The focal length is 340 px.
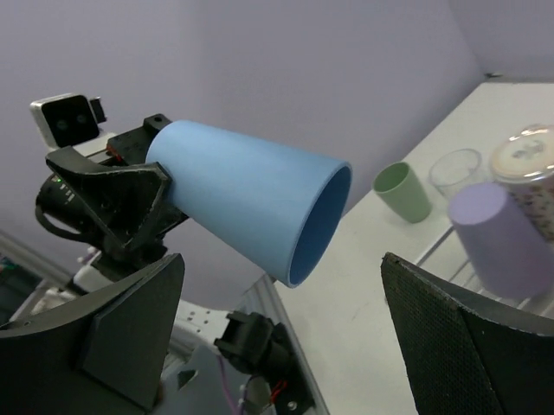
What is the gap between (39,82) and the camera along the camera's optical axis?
0.621 metres

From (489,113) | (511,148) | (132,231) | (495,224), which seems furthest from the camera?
(489,113)

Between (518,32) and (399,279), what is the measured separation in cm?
79.1

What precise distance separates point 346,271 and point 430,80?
51.0 centimetres

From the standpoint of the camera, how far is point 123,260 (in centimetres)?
38.2

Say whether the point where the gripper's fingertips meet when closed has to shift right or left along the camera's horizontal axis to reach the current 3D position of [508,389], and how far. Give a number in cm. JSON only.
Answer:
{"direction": "right", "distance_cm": 4.4}

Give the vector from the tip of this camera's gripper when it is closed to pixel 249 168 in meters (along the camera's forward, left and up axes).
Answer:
(0.047, 0.018, 0.044)

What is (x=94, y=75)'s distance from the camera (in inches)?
25.14

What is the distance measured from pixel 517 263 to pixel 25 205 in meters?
0.847

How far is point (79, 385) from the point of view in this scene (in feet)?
0.252

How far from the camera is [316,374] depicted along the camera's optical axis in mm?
577

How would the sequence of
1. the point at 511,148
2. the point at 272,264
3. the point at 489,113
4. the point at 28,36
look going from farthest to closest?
the point at 489,113
the point at 28,36
the point at 511,148
the point at 272,264

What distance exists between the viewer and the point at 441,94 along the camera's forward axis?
0.837m

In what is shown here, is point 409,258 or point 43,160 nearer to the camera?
point 409,258

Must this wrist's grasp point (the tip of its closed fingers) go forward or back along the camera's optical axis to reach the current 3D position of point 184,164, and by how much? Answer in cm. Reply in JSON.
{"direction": "forward", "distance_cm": 6.8}

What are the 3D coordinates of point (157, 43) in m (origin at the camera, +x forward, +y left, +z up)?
(0.646, 0.241, 0.324)

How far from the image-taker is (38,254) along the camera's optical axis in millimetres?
721

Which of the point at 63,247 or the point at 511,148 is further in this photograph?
the point at 63,247

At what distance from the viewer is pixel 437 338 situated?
0.308 feet

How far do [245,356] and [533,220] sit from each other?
43.7 cm

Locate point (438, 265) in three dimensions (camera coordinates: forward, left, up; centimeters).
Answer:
(55.3, -25.2, -8.6)

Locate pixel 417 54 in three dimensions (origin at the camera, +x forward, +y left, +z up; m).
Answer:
(0.784, -0.311, 0.370)

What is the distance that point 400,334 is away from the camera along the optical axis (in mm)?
127

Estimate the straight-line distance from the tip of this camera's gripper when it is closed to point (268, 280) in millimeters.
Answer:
726

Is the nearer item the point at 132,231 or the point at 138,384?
the point at 138,384

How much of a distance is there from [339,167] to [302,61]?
0.612 m

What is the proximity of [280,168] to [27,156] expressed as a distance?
690mm
